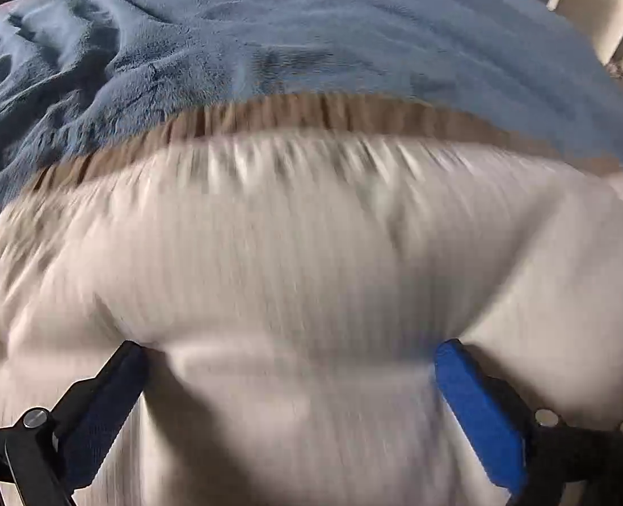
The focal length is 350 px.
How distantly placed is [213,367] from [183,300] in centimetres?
2.5

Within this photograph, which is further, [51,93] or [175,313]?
[51,93]

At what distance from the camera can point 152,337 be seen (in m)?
0.114

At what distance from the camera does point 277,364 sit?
0.109 meters

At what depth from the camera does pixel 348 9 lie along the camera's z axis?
31.7 cm

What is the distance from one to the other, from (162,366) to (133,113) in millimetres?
206

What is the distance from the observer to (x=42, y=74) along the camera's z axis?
22.3 cm

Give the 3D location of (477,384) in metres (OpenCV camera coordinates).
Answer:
(0.047, 0.037, 0.085)

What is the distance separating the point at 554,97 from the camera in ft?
0.957

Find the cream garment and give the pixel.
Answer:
(292, 285)

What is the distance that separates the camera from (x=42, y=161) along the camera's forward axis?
0.646ft

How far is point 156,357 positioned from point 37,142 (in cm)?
22.0

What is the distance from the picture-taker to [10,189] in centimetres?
18.3

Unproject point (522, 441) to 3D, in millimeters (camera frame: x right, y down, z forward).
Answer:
(48, 42, 60)

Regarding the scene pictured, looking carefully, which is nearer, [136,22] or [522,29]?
[136,22]

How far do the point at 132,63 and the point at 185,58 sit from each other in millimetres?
52

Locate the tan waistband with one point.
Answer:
(321, 112)

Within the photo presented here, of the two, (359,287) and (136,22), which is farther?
(136,22)

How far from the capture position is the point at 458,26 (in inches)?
12.87
